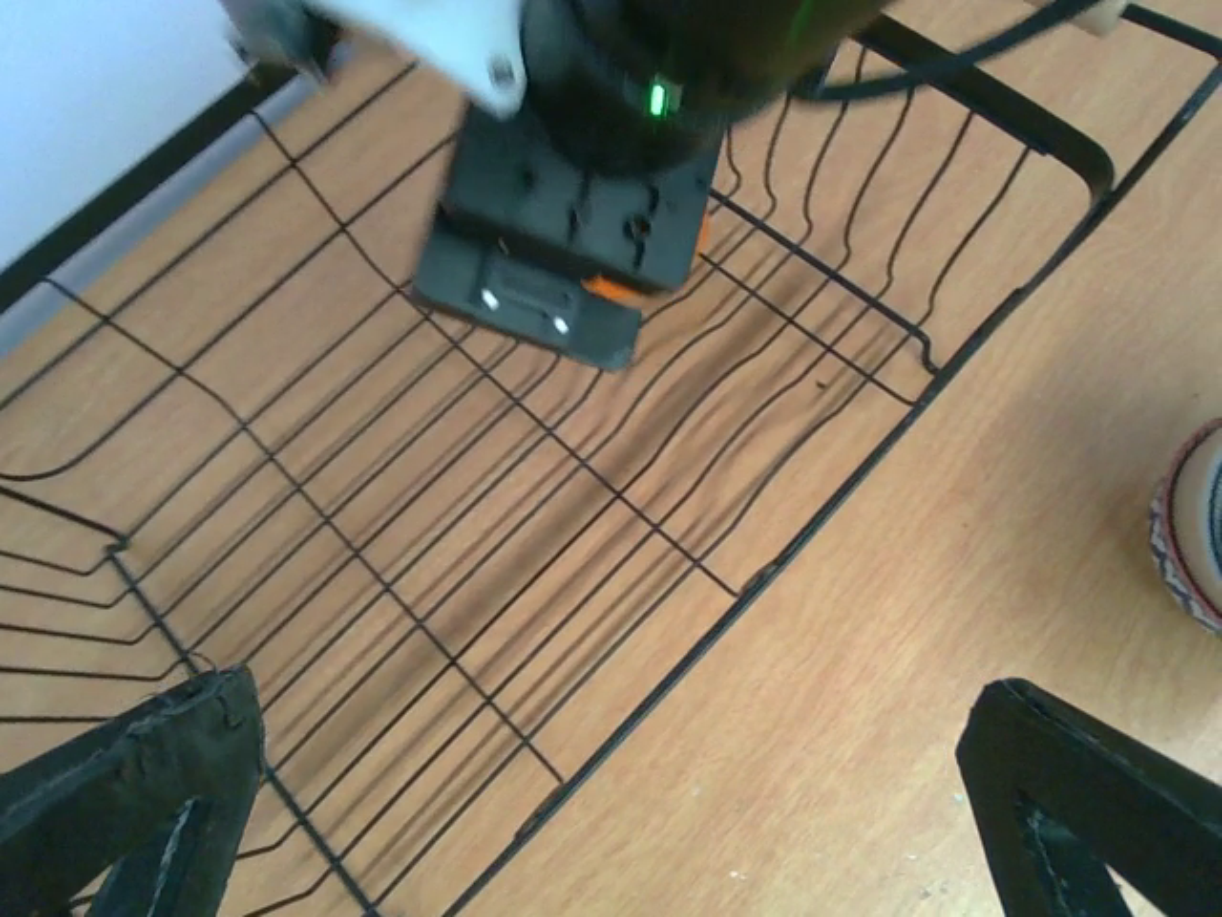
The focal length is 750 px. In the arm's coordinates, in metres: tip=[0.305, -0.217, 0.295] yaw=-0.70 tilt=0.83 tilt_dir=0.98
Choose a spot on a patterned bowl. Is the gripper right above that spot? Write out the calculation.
Patterned bowl: at (1194, 526)
Spot straight below the gripper: (678, 738)
Gap right in the image ≈ 0.213 m
Gap up in the image ≈ 0.083 m
Image right, in the arm's axes = (cos(yaw), sin(yaw)) = (cos(-0.70), sin(-0.70)) = (0.765, -0.644)
Image up, in the arm's axes = (-sin(yaw), cos(yaw)) = (0.644, 0.765)
Move = gap right · image right + gap up · image up = 0.213 · (0.765, -0.644) + 0.083 · (0.644, 0.765) = (0.216, -0.074) m
New position = tip + move = (0.305, -0.217) + (0.216, -0.074) = (0.521, -0.291) m
Distance to move = √(0.216² + (-0.074)²) = 0.228 m
Lined up (within 0.02 m)? 0.228 ≥ 0.02, so no
